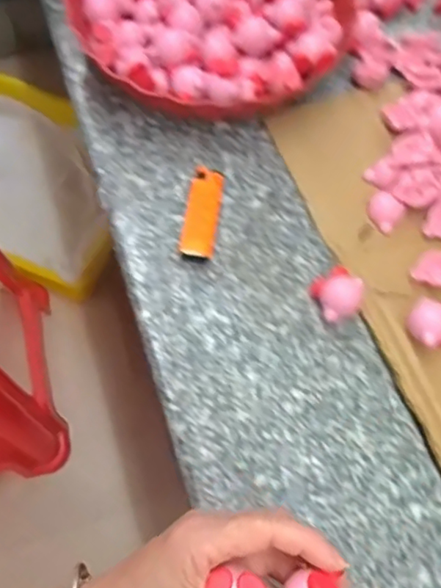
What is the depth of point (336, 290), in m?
0.407
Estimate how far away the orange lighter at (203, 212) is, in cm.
44.3
